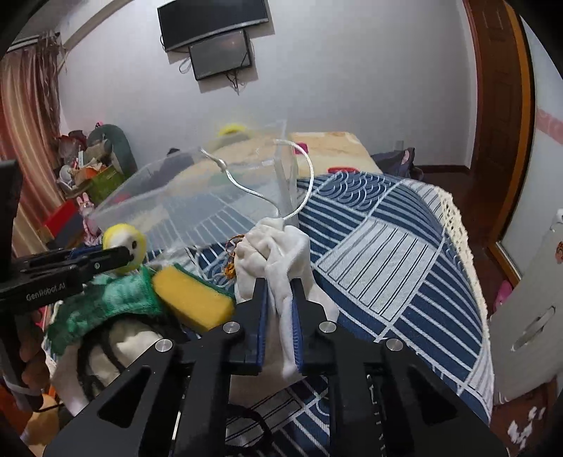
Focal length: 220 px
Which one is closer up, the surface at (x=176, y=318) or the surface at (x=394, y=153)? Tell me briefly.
The nearer one is the surface at (x=176, y=318).

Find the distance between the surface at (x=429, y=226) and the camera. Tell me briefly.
Depth: 0.165 metres.

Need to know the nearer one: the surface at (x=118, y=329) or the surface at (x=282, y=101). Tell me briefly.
That would be the surface at (x=118, y=329).

